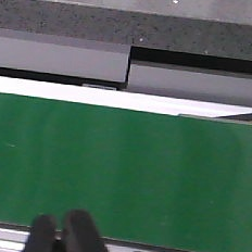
Compare the depth of the spot at column 30, row 202 and the spot at column 109, row 99. Which is farther? Answer in a sentence. For the spot at column 30, row 202 versus the spot at column 109, row 99, the deeper object is the spot at column 109, row 99.
Which is the far one, the spot at column 104, row 91 or the spot at column 187, row 205? Answer in a sentence. Ranking the spot at column 104, row 91 and the spot at column 187, row 205 by depth, the farther comes out as the spot at column 104, row 91.
How long would a straight line from the spot at column 175, row 127 to the spot at column 187, row 205 be? Answer in a sentence. The distance separating the spot at column 175, row 127 and the spot at column 187, row 205 is roughly 9.2 centimetres.
Tell me the distance from the viewpoint to the spot at column 84, row 185. Answer in a sentence. The depth of the spot at column 84, row 185 is 31.9 centimetres.
how far is it the spot at column 84, row 185 to the spot at column 104, row 91
Answer in a sentence. Going straight from the spot at column 84, row 185 to the spot at column 104, row 91 covers 28.3 centimetres.
How much distance lies between the spot at column 104, row 200 and the spot at column 109, row 99, point to point? Answer in a sentence. The real-world distance between the spot at column 104, row 200 and the spot at column 109, row 99 is approximately 27.8 centimetres.
